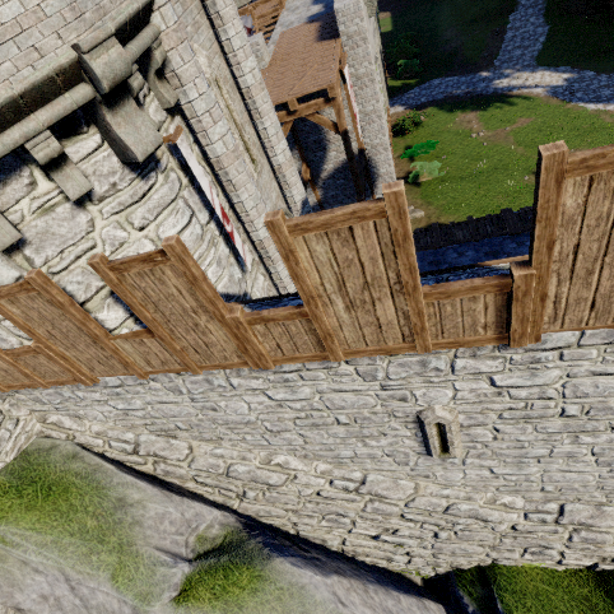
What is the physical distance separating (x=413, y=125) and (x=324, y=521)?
2716 cm

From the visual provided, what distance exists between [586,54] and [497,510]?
3195cm

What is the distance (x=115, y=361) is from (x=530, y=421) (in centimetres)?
587

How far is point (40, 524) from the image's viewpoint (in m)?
6.41

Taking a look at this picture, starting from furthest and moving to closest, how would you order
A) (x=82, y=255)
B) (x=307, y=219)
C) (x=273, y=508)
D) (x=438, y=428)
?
(x=273, y=508) → (x=438, y=428) → (x=82, y=255) → (x=307, y=219)

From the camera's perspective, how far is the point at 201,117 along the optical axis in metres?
6.67

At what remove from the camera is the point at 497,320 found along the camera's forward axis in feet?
14.1

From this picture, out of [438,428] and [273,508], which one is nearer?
[438,428]

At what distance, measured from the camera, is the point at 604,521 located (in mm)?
7996

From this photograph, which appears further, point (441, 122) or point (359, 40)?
point (441, 122)

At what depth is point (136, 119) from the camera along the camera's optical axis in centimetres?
512

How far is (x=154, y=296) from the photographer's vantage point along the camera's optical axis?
14.7 ft

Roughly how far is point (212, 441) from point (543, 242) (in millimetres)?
6399

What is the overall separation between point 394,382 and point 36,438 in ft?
22.7

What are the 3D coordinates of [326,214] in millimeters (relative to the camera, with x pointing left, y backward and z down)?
(-152, -3463, -771)

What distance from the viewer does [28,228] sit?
5016 millimetres

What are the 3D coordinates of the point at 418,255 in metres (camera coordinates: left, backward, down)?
(-3.32, -12.68, -1.54)

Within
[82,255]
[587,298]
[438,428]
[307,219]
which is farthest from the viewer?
[438,428]

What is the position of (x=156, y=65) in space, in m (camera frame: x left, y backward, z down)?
(2.20, -5.82, -3.49)

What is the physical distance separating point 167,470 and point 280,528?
3281 mm

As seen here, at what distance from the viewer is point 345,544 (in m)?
10.0

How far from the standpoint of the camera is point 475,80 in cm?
3088

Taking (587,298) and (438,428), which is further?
(438,428)
